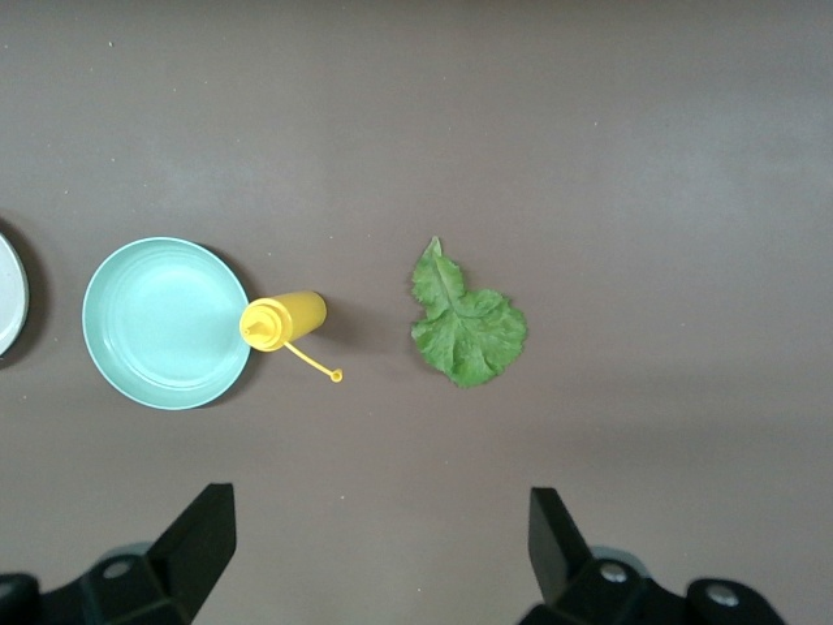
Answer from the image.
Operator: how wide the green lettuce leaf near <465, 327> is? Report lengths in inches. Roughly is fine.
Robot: 4 in.
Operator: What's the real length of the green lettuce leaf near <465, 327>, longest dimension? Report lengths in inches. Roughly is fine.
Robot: 6 in.
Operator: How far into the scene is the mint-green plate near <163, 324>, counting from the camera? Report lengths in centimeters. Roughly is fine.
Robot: 59 cm.
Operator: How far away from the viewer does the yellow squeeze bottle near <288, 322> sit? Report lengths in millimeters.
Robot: 446 mm.
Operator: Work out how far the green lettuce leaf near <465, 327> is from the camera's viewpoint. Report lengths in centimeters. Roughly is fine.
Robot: 57 cm.
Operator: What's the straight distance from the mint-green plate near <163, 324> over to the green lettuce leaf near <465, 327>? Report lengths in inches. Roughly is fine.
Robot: 14 in.
